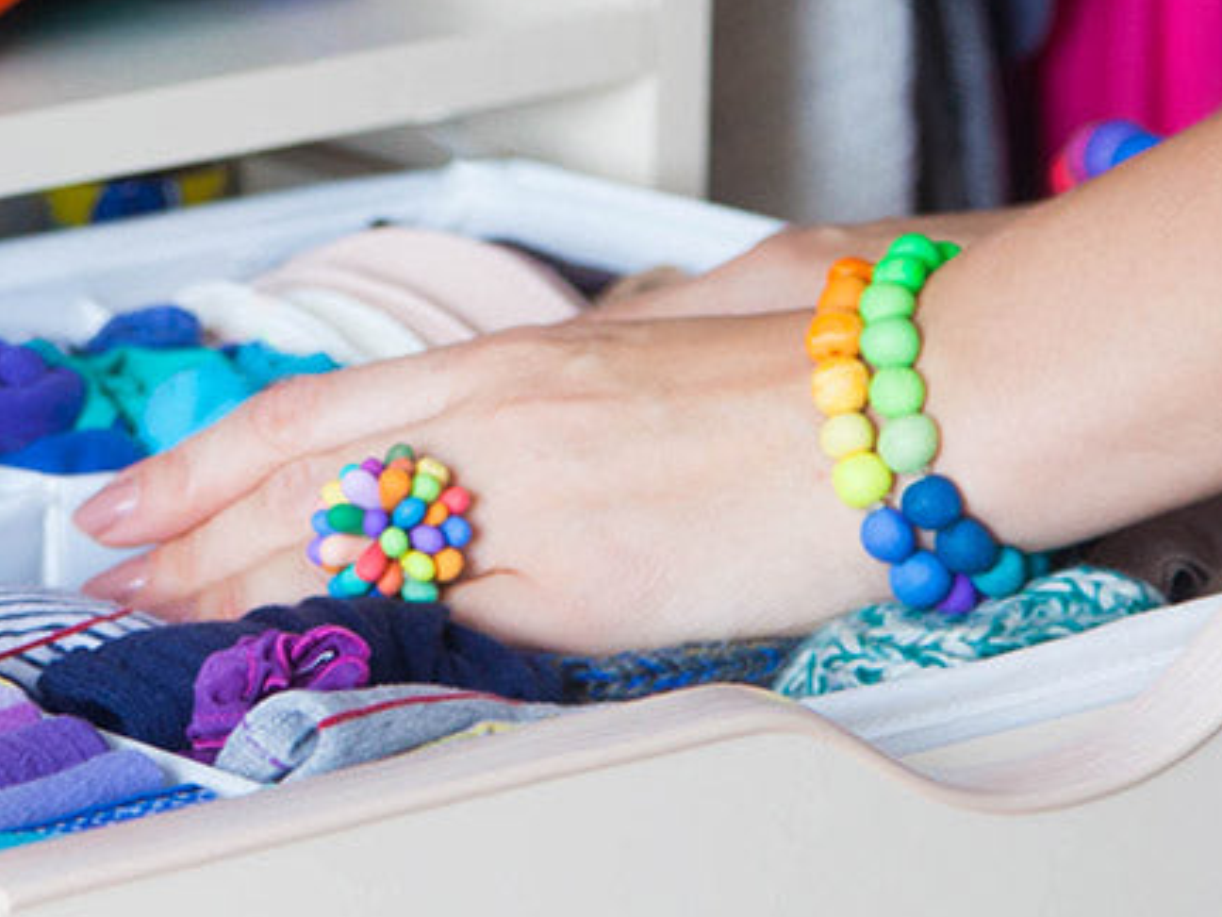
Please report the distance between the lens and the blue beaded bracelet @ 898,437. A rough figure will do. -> approx. 1.14 metres
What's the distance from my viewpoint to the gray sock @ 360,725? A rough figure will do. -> approx. 1.04 metres
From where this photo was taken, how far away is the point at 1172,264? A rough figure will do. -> approx. 1.11 metres
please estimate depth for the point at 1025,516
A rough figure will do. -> approx. 1.14 metres
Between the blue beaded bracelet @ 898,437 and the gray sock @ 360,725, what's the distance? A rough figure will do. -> approx. 0.16 metres
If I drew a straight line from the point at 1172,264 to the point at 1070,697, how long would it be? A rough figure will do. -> approx. 0.09 metres
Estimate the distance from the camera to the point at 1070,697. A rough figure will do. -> approx. 1.08 metres
